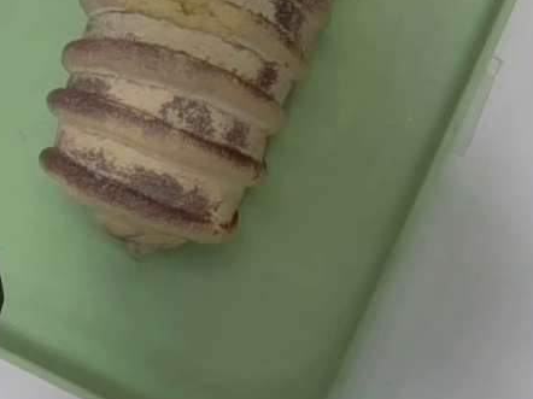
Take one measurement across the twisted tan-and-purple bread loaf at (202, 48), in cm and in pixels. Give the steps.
True size ≈ 6.1 cm
Endpoints: (85, 10), (297, 79)
Size in pixels = √((297 - 85)² + (79 - 10)²) = 223 px
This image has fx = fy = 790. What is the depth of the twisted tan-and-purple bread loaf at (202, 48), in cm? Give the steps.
Distance from the camera = focal length · true size / size in pixels = 790 · 6.1 / 223 = 21.6 cm
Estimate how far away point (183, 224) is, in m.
0.208
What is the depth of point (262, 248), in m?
0.233
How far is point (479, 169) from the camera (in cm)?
22.5
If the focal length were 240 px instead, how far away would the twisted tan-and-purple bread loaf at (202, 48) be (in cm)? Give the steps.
Distance from the camera = focal length · true size / size in pixels = 240 · 6.1 / 223 = 6.6 cm
